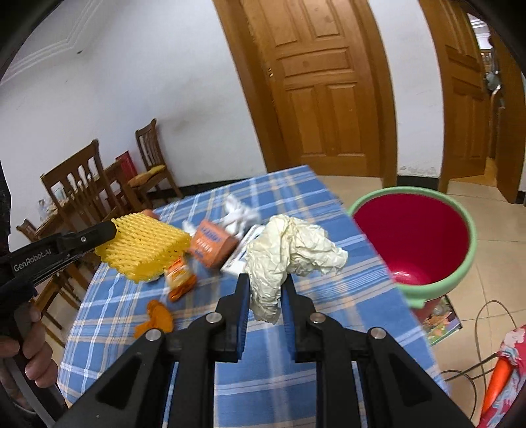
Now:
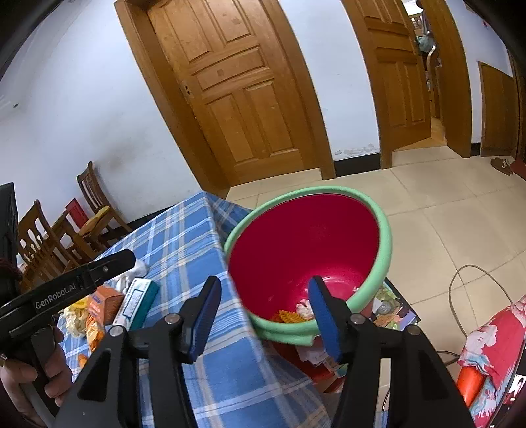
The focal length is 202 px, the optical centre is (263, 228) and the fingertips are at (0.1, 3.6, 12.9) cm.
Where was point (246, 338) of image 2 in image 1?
[395, 288]
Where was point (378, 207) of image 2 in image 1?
[471, 219]
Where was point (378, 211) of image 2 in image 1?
[472, 223]
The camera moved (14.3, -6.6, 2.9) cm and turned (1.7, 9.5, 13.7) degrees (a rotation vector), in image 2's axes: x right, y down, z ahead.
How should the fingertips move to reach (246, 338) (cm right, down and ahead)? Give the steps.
Match in image 1: (395, 288)
Lens distortion: too large to triangulate
Depth ≈ 17.5 cm
Right of the camera ≈ -1.7 cm
Down from the camera ≈ 10.6 cm
Offset = (right, down, depth) − fingertips = (-1.7, 10.6, 17.5) − (0.1, 3.6, 12.9) = (-1.8, 7.0, 4.6) cm
Between the fingers? no
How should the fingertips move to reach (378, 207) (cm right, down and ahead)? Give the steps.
Match in image 1: (471, 219)
Lens distortion: too large to triangulate
Depth ≈ 23.1 cm
Right of the camera ≈ 14.9 cm
Down from the camera ≈ -2.8 cm
Offset = (right, down, depth) − fingertips = (14.9, -2.8, 23.1) − (0.1, 3.6, 12.9) = (14.8, -6.4, 10.2) cm
Between the fingers? no
